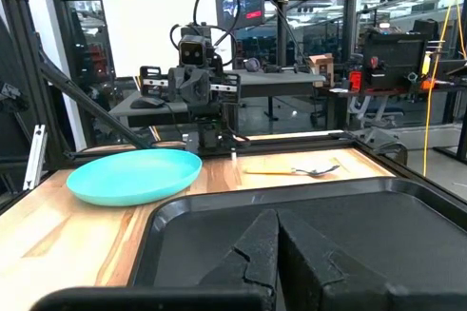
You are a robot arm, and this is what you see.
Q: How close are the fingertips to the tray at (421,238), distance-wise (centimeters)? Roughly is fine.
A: 38 cm
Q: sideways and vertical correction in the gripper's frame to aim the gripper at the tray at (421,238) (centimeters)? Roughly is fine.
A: right 22 cm and down 17 cm
